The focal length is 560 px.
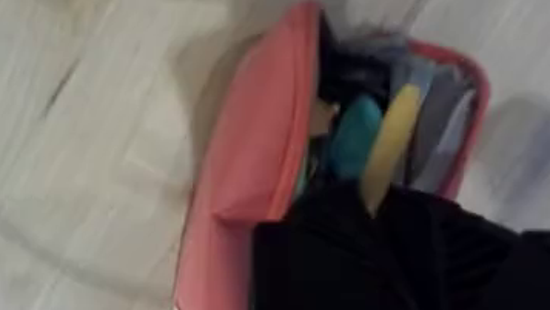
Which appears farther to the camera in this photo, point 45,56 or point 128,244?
point 128,244

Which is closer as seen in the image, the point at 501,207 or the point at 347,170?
the point at 347,170

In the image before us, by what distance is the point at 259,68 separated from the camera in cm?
22.4

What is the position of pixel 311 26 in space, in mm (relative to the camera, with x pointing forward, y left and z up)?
(213, -14, 48)

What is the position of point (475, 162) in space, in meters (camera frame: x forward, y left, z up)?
(0.315, -0.109, -0.004)

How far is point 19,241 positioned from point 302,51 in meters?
0.18

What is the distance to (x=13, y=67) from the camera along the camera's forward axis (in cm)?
26.8

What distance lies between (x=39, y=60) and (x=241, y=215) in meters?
0.13

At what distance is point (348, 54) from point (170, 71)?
8.9 cm

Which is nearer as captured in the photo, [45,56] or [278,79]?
[278,79]

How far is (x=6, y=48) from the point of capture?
0.27 meters

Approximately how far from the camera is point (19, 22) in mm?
265

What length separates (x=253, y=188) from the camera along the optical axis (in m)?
0.23

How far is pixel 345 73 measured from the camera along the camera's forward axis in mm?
263

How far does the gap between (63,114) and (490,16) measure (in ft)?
0.74

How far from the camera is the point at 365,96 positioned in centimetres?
27.0

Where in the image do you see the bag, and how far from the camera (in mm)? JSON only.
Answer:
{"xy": [234, 182], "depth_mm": 225}

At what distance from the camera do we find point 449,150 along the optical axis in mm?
231
